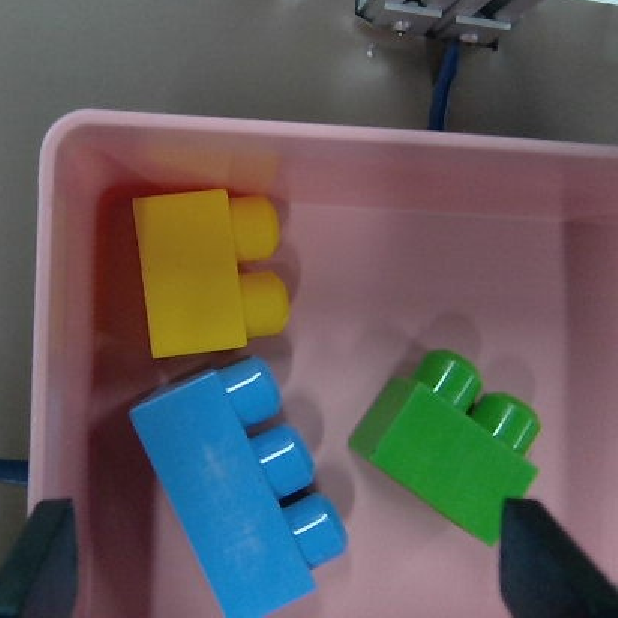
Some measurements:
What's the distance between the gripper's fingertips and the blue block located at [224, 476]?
~11.7 centimeters
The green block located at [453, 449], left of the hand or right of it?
right
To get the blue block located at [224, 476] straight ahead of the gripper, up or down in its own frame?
down
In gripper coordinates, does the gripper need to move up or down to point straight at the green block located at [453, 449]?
down
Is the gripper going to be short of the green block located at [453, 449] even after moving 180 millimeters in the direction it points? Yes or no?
no
